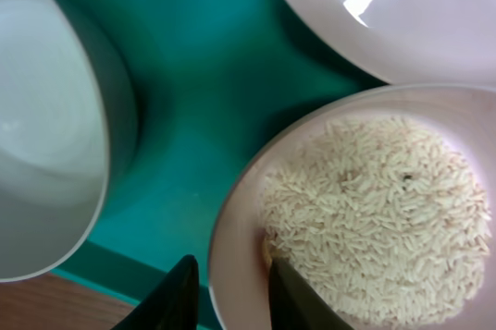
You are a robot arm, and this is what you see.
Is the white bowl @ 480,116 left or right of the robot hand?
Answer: right
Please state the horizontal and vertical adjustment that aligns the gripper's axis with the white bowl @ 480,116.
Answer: 8.0 cm right / 4.5 cm up
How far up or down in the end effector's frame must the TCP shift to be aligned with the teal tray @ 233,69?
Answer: 5.4 cm up
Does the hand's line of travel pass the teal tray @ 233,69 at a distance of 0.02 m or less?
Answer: no
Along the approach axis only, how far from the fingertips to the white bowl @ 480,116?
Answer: 2.2 cm
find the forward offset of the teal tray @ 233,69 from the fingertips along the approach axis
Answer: 5.7 cm
